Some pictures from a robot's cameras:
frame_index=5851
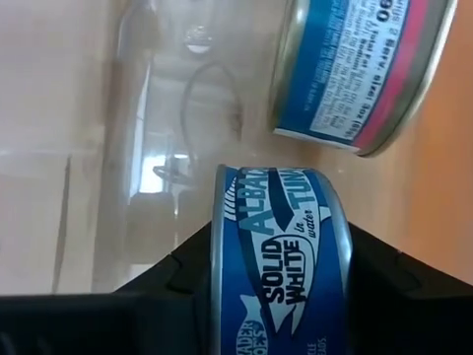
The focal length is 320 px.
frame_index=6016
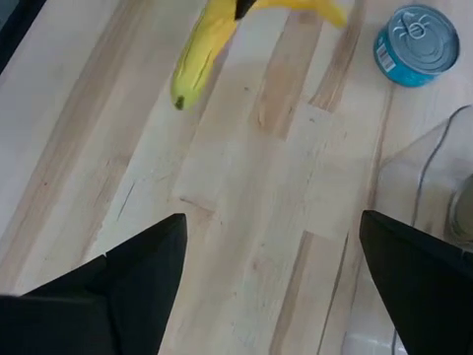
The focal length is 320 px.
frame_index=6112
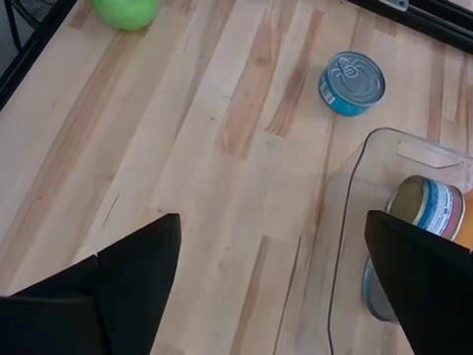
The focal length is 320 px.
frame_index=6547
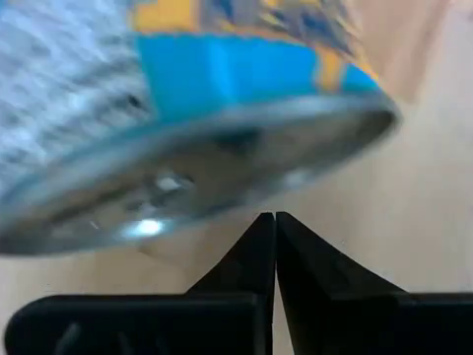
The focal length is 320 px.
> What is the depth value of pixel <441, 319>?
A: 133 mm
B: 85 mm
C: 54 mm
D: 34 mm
D
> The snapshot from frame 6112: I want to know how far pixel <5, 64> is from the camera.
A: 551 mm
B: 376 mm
B
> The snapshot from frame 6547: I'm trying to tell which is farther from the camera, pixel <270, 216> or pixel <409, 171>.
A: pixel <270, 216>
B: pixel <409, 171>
B
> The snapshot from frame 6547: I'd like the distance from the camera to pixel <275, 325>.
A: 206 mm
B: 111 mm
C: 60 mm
B
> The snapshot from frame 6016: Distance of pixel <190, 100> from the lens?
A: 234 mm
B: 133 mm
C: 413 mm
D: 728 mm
A
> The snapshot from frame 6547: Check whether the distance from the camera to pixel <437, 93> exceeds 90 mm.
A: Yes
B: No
A
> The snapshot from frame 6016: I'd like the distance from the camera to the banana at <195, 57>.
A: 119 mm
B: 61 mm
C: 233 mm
C
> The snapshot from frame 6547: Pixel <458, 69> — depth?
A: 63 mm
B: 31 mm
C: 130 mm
C
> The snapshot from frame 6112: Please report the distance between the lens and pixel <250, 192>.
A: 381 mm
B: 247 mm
A
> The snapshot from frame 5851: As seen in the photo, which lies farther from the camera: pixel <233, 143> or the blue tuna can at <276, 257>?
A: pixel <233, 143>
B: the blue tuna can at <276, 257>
A
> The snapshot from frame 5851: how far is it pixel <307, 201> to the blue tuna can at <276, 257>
18 mm.
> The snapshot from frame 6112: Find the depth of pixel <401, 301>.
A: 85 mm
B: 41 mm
A
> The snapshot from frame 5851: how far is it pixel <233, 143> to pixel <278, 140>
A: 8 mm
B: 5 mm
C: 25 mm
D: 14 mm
C
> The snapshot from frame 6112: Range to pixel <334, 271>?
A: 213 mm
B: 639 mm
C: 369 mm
C
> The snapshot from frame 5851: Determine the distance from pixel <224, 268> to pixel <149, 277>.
17 mm.
